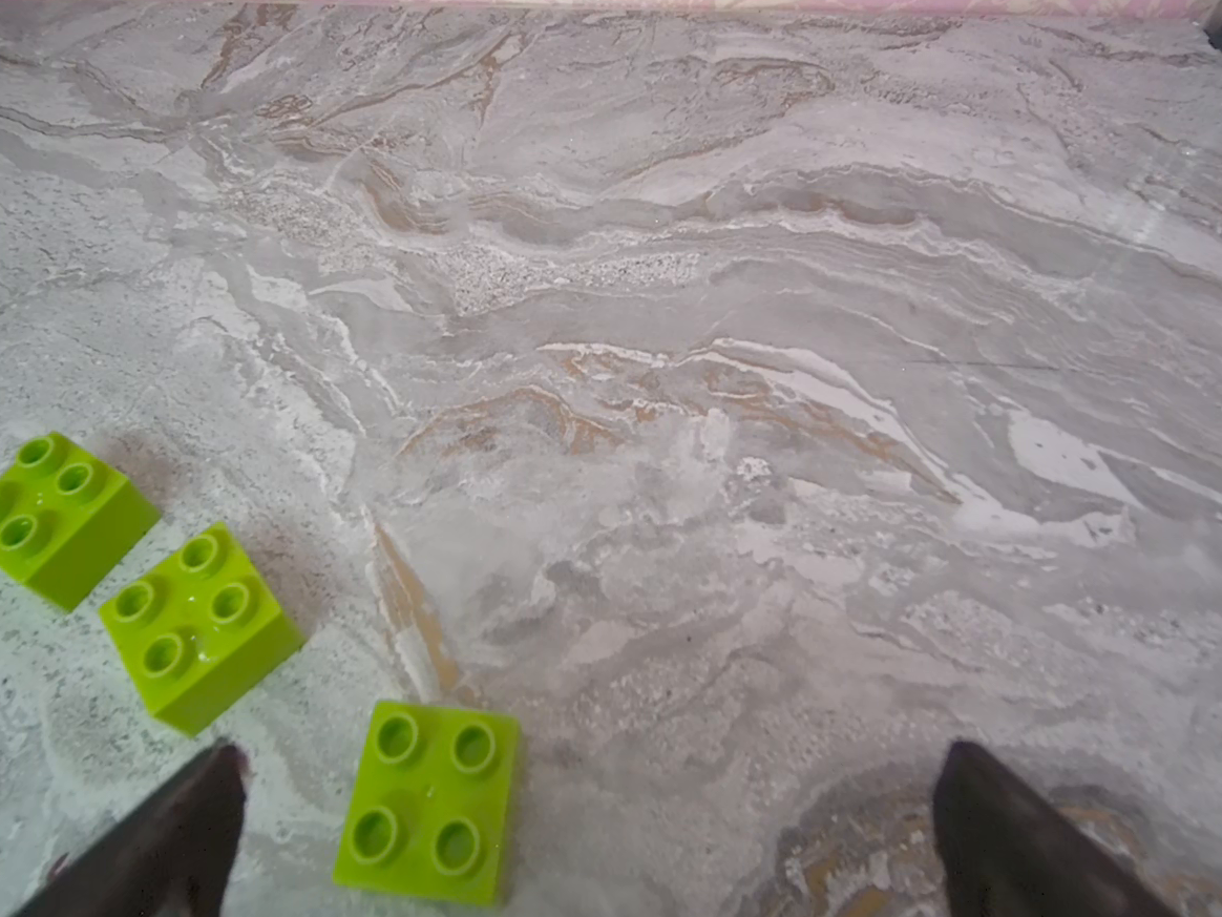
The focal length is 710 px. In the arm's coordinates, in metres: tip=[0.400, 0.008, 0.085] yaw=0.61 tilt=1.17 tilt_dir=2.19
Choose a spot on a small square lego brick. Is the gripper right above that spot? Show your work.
Small square lego brick: at (433, 792)
Going straight down, the gripper lands at: (588, 877)
Offset right in the picture ≈ -0.031 m
Offset up in the picture ≈ 0.010 m
Picture right, in the arm's axes = (cos(yaw), sin(yaw)) = (cos(0.61), sin(0.61)) = (0.820, 0.573)
Picture up, in the arm's axes = (-sin(yaw), cos(yaw)) = (-0.573, 0.820)
Move = offset right · picture right + offset up · picture up = -0.031 · (0.820, 0.573) + 0.010 · (-0.573, 0.820) = (-0.031, -0.010) m
Target = tip + move = (0.400, 0.008) + (-0.031, -0.010) = (0.369, -0.002) m
Length of the move = √((-0.031)² + (-0.010)²) = 0.033 m
Lined up (within 0.02 m)? 0.033 ≥ 0.02, so no
